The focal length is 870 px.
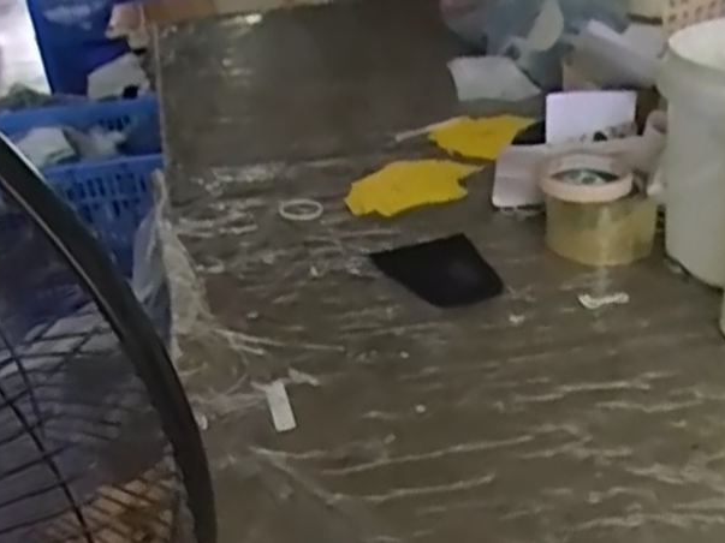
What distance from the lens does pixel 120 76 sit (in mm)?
2341

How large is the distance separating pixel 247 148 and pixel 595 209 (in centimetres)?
49.2

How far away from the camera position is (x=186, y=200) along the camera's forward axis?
39.31 inches

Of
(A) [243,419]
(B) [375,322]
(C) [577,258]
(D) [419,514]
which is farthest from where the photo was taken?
(C) [577,258]

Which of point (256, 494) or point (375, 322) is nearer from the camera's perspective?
point (256, 494)

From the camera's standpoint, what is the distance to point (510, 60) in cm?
128.5

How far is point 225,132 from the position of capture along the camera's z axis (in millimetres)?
1205

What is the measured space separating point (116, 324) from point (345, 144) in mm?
946

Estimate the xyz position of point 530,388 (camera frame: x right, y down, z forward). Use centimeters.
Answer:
(12.7, 8.8, 64.8)

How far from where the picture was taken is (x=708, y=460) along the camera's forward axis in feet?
1.866

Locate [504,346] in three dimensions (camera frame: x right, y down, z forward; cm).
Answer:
(11.5, 6.1, 70.0)

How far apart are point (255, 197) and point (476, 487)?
545mm

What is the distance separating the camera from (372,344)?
0.711 metres

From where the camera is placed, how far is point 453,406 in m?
0.635

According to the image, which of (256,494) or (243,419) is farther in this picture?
(243,419)

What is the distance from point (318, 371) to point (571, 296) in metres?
0.236

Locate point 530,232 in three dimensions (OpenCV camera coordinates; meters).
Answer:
(0.173, -0.040, 0.883)

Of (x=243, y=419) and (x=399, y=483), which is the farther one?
(x=243, y=419)

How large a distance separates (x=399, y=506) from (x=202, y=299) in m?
0.316

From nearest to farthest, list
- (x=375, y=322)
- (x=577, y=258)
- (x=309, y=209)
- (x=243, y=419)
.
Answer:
(x=243, y=419) → (x=375, y=322) → (x=577, y=258) → (x=309, y=209)

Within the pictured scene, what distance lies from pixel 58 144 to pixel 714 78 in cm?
150.3

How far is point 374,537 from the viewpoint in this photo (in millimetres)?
528

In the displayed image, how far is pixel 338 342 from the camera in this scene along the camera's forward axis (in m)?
0.718
